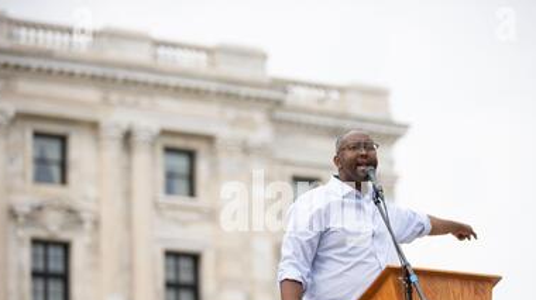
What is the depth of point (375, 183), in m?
12.797
